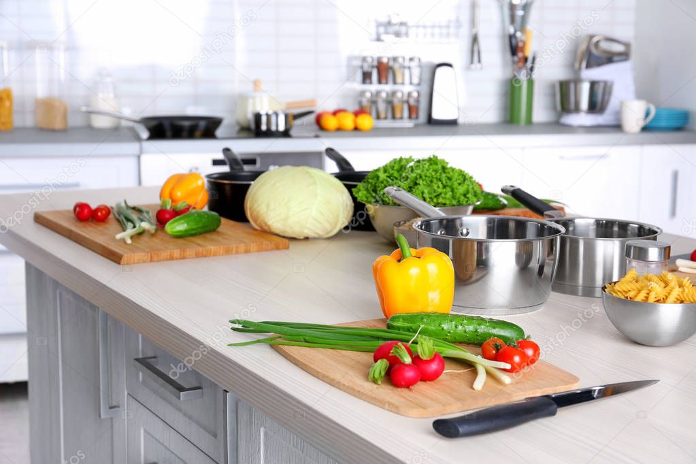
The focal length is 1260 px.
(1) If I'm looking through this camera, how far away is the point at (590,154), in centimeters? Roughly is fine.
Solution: ~419 cm
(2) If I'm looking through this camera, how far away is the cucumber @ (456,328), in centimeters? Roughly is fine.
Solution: ~152 cm
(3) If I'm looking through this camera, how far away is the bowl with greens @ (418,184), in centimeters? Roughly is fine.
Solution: ~212 cm
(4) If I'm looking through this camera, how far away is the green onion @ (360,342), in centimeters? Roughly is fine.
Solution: ~150 cm
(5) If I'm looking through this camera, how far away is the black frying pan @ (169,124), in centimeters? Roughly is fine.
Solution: ~378 cm
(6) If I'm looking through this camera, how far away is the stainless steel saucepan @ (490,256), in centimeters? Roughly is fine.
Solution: ~167 cm
